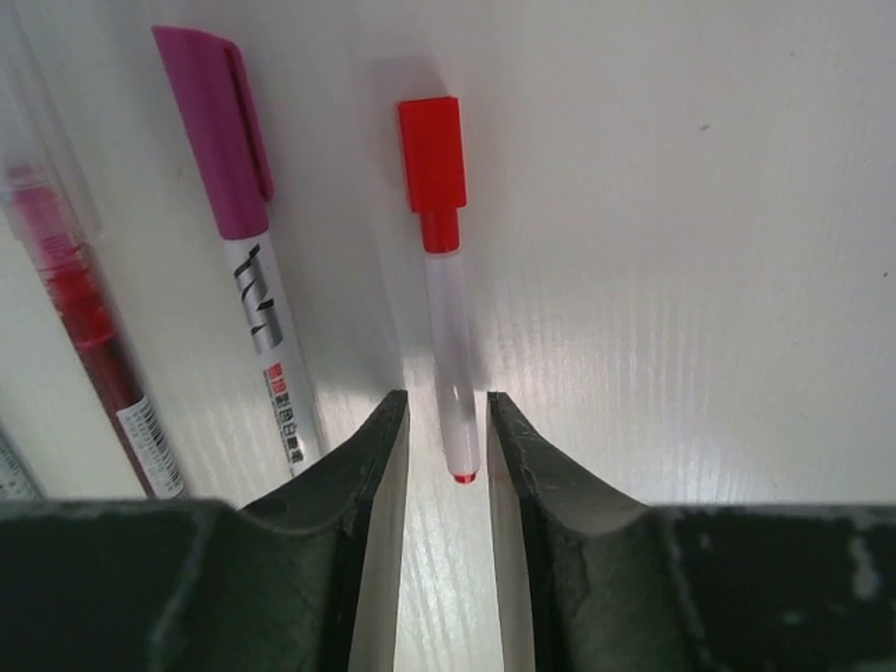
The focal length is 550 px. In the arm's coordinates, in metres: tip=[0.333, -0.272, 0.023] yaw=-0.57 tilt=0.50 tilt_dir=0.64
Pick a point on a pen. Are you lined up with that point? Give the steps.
Pen: pixel (203, 63)
Spot straight below the gripper: (440, 394)
Offset right in the picture ≈ -0.046 m
Offset up in the picture ≈ 0.083 m
Picture right, in the arm's axes = (cos(yaw), sin(yaw)) = (cos(-0.57), sin(-0.57)) = (0.842, -0.540)
Picture up, in the arm's axes = (-sin(yaw), cos(yaw)) = (0.540, 0.842)
Move = offset right * picture right + offset up * picture up = -0.046 * (0.842, -0.540) + 0.083 * (0.540, 0.842) = (0.006, 0.095) m
Goal = tip + move = (0.333, -0.272) + (0.006, 0.095) = (0.339, -0.177) m
Length of the move = sqrt(0.006^2 + 0.095^2) = 0.095 m
Lined up (within 0.02 m)? 0.095 >= 0.02, so no
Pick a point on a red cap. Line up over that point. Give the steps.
Red cap: pixel (427, 122)
Spot straight below the gripper: (440, 394)
Offset right in the picture ≈ -0.002 m
Offset up in the picture ≈ 0.072 m
Picture right, in the arm's axes = (cos(yaw), sin(yaw)) = (cos(-0.57), sin(-0.57)) = (0.842, -0.540)
Picture up, in the arm's axes = (-sin(yaw), cos(yaw)) = (0.540, 0.842)
Move = offset right * picture right + offset up * picture up = -0.002 * (0.842, -0.540) + 0.072 * (0.540, 0.842) = (0.037, 0.062) m
Goal = tip + move = (0.333, -0.272) + (0.037, 0.062) = (0.370, -0.210) m
Length of the move = sqrt(0.037^2 + 0.062^2) = 0.072 m
Lined up before the move (within 0.02 m)? 0.072 >= 0.02, so no
